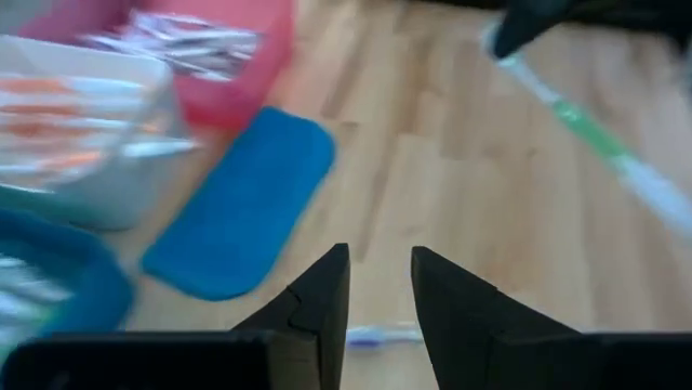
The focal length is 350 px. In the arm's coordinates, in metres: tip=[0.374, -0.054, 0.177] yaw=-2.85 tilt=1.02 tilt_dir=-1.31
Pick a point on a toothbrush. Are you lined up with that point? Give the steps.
Toothbrush: at (372, 336)
Where the gripper would land, going straight down: (354, 375)
Error right in the picture ≈ 0.013 m
Error up in the picture ≈ 0.025 m
Picture right, in the arm's axes = (cos(yaw), sin(yaw)) = (cos(-2.85), sin(-2.85)) = (-0.958, -0.287)
Picture up, in the arm's axes = (-sin(yaw), cos(yaw)) = (0.287, -0.958)
Move = error right · picture right + error up · picture up = 0.013 · (-0.958, -0.287) + 0.025 · (0.287, -0.958) = (-0.005, -0.028) m
Target = tip + move = (0.374, -0.054) + (-0.005, -0.028) = (0.369, -0.082) m
Length of the move = √((-0.005)² + (-0.028)²) = 0.028 m
Lined up (within 0.02 m)? 0.028 ≥ 0.02, so no
